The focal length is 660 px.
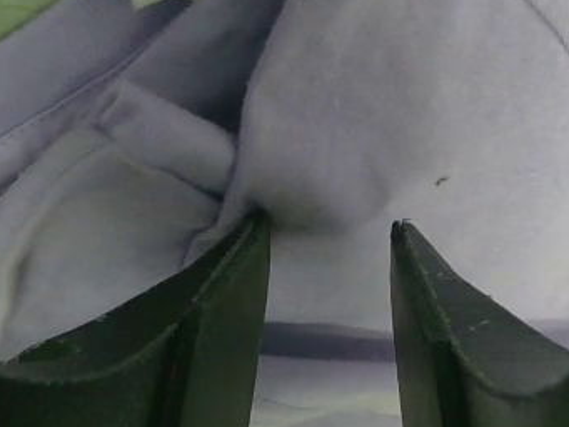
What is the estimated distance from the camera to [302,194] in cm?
15.9

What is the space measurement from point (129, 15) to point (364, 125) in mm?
61

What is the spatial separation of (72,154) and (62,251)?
0.081ft

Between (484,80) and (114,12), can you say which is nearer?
(114,12)

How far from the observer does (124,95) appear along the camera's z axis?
13.0cm

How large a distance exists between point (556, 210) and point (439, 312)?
0.430 feet

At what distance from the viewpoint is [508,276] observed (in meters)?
0.21

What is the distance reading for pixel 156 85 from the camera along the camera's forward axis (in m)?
0.13

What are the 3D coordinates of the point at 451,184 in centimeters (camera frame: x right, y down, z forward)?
(4.7, -0.8, 18.1)

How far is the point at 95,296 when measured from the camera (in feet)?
0.52

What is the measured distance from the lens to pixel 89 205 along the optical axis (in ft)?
0.47

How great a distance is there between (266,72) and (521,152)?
8.8 cm

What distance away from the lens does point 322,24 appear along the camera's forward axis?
134mm

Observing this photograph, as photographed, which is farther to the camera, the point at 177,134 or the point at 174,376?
the point at 177,134

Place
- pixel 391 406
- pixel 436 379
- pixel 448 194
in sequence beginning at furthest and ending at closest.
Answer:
1. pixel 391 406
2. pixel 448 194
3. pixel 436 379

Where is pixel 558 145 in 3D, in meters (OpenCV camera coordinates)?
(0.081, -0.020, 0.186)

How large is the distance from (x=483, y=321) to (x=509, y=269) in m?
0.13

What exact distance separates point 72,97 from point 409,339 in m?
0.08

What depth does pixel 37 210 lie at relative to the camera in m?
0.14

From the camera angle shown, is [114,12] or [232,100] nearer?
[114,12]

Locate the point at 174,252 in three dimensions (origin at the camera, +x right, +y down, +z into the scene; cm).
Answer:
(-2.5, 0.9, 15.8)

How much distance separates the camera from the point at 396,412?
22.9 centimetres

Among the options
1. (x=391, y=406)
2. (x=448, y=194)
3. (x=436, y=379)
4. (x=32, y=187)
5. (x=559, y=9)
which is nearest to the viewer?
(x=436, y=379)
